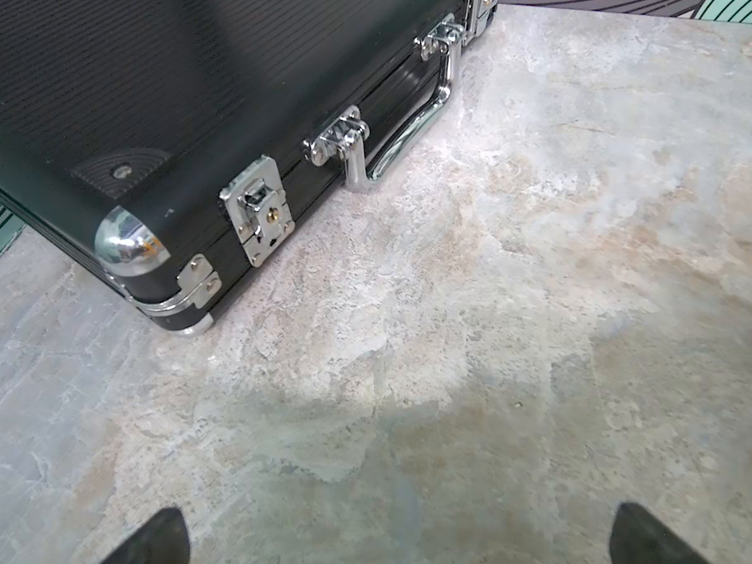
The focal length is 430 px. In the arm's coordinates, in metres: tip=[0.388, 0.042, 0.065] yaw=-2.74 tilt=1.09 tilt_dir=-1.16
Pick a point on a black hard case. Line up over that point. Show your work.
Black hard case: pixel (166, 88)
Where the gripper would land: (401, 547)
Error right in the picture: about -0.094 m
Error up in the picture: about 0.147 m
Picture right, in the arm's axes = (cos(yaw), sin(yaw)) = (cos(-2.74), sin(-2.74)) = (-0.920, -0.391)
Picture up, in the arm's axes = (-sin(yaw), cos(yaw)) = (0.391, -0.920)
Move = error right * picture right + error up * picture up = -0.094 * (-0.920, -0.391) + 0.147 * (0.391, -0.920) = (0.144, -0.098) m
New position = tip + move = (0.388, 0.042) + (0.144, -0.098) = (0.532, -0.056) m
Distance to move = sqrt(0.144^2 + (-0.098)^2) = 0.174 m
Lined up already (within 0.02 m)? 0.174 >= 0.02, so no
